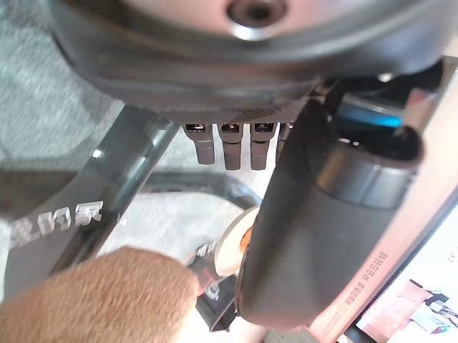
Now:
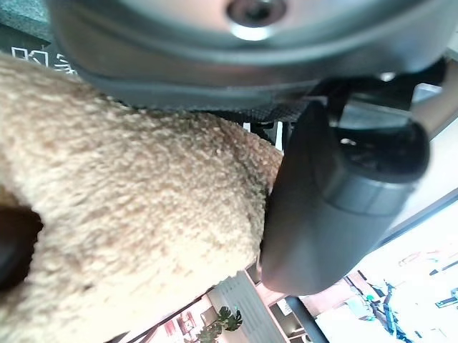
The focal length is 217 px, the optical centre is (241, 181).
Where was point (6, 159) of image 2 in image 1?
out of view
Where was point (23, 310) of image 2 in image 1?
out of view
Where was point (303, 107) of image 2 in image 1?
on the gripper
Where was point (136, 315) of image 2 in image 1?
out of view
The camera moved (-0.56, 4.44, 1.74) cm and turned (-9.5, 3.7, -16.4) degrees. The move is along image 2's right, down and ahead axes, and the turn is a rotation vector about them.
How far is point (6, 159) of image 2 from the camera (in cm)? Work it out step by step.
Match in image 1: out of view, so can't triangulate
Estimated depth ≈ 5.8 cm
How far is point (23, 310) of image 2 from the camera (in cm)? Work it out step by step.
Match in image 1: out of view, so can't triangulate
Estimated depth ≈ 5.4 cm
